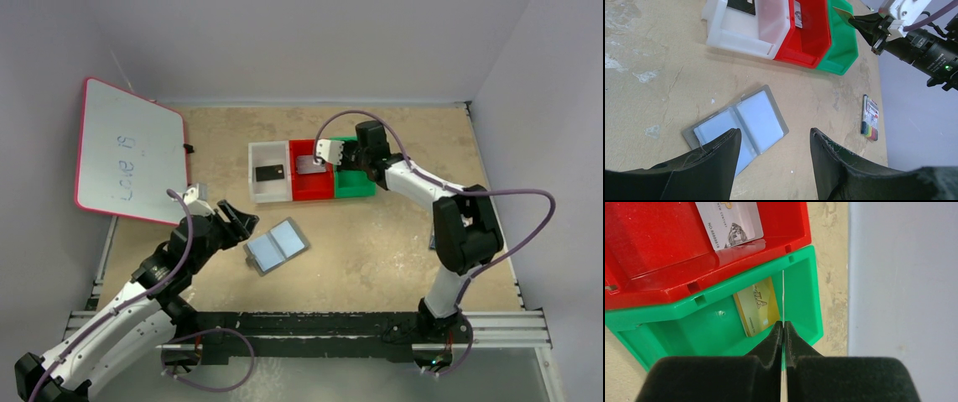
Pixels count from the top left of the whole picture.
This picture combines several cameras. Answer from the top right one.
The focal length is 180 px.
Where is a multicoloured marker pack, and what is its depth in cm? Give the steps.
Position in the image: (869, 123)
Opposite edges: (869, 139), (871, 99)
Size in the image = √((871 - 869)² + (139 - 99)²) = 40 px
Physical size ≈ 14.5 cm
Depth = focal length · physical size / size in the image = 180 · 14.5 / 40 = 65.2 cm
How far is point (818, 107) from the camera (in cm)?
44.9
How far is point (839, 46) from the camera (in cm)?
48.4
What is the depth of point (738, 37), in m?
0.266
